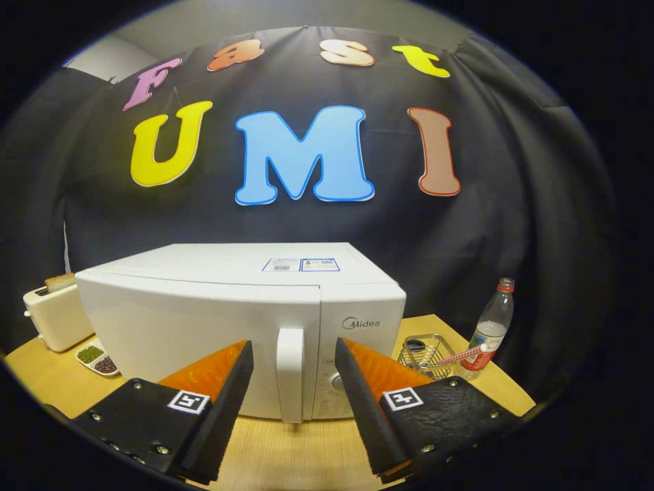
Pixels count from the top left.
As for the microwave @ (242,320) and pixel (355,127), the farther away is pixel (355,127).
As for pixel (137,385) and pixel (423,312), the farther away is pixel (423,312).
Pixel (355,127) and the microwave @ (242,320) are 55.5 cm apart.
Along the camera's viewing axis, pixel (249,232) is 52.9 cm out.
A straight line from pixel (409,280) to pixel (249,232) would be 42.8 cm long.
